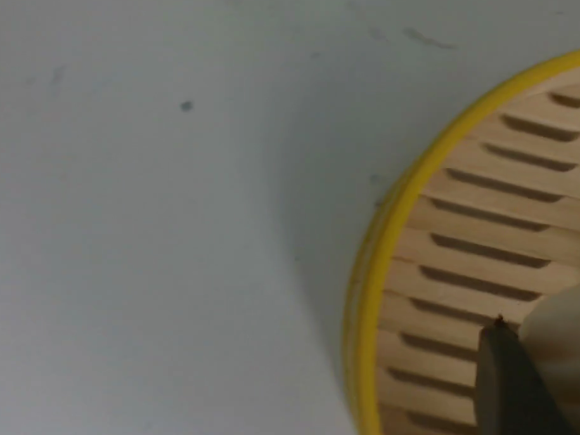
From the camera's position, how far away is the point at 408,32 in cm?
27.9

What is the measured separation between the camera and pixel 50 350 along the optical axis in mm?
264

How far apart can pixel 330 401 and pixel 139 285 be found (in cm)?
10.1

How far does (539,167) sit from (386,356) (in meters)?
0.104

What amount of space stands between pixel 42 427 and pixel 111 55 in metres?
0.171

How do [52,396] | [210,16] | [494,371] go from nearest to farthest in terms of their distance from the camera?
[494,371], [52,396], [210,16]

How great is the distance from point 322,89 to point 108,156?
0.105m

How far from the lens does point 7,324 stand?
0.875 feet

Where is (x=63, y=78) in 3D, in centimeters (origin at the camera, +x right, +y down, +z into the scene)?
(-10.6, -6.5, 28.2)

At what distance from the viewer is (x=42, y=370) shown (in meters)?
0.263

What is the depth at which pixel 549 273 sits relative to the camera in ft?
0.771

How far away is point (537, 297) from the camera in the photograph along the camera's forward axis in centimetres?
23.4

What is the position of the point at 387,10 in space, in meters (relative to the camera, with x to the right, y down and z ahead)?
(0.048, -0.101, 0.281)

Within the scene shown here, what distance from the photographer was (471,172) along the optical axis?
237 mm

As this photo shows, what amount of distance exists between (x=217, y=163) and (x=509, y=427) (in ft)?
0.700

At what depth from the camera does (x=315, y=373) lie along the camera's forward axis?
0.258 metres

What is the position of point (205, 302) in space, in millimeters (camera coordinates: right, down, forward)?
(-38, 39, 265)

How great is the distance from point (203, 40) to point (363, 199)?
10.8 cm

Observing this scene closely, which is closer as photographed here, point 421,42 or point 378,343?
point 378,343

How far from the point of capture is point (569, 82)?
241 mm

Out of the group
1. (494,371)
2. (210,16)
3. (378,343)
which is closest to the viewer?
(494,371)

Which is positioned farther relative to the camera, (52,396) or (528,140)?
(52,396)

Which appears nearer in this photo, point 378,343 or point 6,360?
point 378,343
